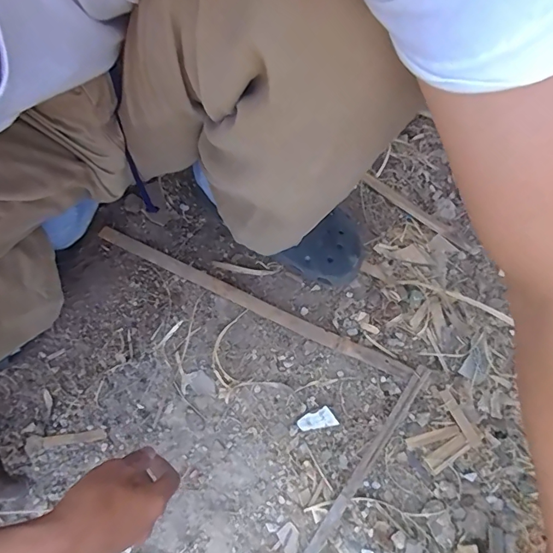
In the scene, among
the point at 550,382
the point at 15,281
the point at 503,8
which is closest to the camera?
the point at 503,8

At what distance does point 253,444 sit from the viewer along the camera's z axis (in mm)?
536

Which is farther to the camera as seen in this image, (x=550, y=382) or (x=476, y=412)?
(x=476, y=412)

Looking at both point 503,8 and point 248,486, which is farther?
point 248,486

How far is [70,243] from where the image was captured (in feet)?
1.950

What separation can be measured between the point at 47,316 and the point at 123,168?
18.5cm

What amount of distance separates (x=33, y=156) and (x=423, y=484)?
1.779 feet

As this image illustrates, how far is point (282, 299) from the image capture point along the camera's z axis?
0.614m

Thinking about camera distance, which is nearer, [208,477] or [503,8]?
[503,8]

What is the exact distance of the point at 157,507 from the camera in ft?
1.287

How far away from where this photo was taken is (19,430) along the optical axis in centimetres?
54.7

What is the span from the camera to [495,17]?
0.453 ft

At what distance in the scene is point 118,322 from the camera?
1.975 ft

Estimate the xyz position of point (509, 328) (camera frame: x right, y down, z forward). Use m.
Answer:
(0.308, 0.068, 0.580)

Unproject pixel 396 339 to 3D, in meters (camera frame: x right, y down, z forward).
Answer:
(0.160, 0.083, 0.583)

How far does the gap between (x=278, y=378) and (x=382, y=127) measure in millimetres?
404

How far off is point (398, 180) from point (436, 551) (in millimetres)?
488

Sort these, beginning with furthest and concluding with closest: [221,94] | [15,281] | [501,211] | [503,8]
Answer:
[15,281] → [221,94] → [501,211] → [503,8]

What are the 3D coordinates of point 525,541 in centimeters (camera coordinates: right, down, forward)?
(26.7, 28.4, 47.0)

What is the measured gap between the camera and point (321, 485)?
0.515 m

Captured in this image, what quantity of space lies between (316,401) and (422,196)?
0.342m

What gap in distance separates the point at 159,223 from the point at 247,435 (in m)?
0.329

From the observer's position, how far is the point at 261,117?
20.9cm
